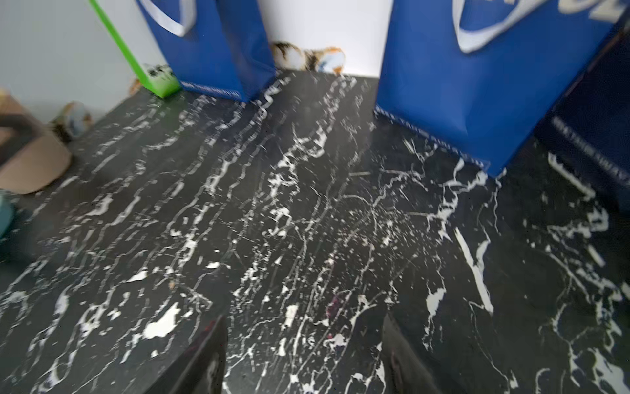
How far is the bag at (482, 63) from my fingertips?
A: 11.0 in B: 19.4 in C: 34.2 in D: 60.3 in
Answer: A
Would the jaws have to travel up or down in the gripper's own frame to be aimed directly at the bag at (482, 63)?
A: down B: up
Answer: B
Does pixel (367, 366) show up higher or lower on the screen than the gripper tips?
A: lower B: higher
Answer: A
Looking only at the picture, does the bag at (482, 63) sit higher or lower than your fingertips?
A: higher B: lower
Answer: A
